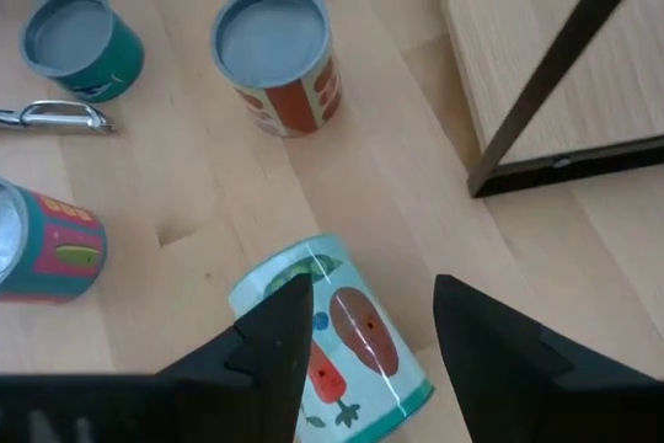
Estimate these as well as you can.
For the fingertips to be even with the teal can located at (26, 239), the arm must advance 8.3 centimetres.
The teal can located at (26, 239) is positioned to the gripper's left.
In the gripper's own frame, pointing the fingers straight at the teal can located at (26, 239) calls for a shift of 16.6 centimetres to the left and 2.1 centimetres down.
